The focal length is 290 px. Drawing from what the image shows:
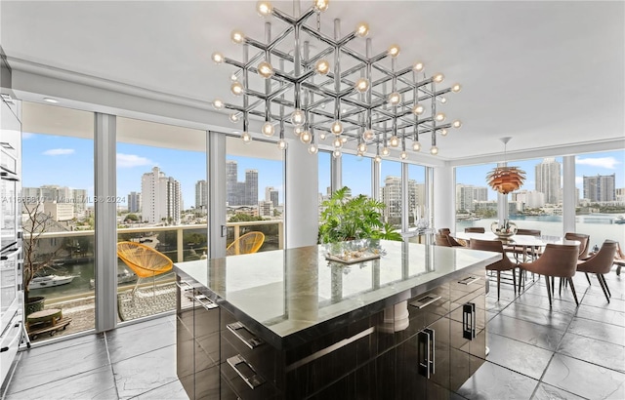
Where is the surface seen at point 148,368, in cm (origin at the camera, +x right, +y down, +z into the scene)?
(-136, 140, 244)

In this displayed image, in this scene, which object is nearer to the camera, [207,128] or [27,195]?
[27,195]

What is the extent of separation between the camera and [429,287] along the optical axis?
1554mm

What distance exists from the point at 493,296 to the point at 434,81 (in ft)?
11.3

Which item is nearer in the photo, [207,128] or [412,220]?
[207,128]

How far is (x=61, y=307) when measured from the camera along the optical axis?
300 centimetres

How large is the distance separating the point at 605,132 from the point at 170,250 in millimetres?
6872

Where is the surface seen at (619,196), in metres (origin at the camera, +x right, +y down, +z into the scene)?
(5.98, -0.07, 5.70)

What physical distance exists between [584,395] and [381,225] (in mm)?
2840

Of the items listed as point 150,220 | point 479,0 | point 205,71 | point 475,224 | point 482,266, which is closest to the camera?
point 479,0

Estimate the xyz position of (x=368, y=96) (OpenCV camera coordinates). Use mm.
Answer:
(437, -810, 2283)

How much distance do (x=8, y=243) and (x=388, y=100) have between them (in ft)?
9.74

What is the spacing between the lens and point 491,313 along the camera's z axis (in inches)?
140

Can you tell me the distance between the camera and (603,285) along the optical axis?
156 inches

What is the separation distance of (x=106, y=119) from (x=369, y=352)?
3.43 meters

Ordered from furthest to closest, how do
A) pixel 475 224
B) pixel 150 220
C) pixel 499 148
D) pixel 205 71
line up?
pixel 475 224 → pixel 499 148 → pixel 150 220 → pixel 205 71

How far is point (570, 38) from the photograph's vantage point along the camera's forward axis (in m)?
2.09

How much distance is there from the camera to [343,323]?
3.70 feet

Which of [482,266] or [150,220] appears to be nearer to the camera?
[482,266]

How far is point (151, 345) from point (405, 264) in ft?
8.24

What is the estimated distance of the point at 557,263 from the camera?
3.74 meters

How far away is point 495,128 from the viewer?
461cm

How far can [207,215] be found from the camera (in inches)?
151
